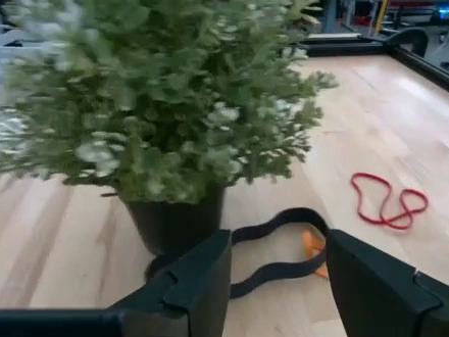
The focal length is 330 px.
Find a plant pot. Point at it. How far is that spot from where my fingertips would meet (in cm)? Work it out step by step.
Where the fingertips would meet: pixel (277, 242), depth ≈ 10.9 cm
Plant pot: pixel (175, 225), depth ≈ 23.0 cm
Ahead = object depth - fingertip depth = 23.0 - 10.9 = 12.1 cm
Right of the fingertips ≈ -6.0 cm
Down from the fingertips ≈ 0.9 cm
Straight-line distance = sqrt(ahead^2 + right^2 + down^2) = sqrt(12.1^2 + (-6.0)^2 + 0.9^2) = 13.5 cm
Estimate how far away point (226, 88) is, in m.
0.14
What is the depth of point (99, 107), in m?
0.14
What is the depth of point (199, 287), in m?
0.07
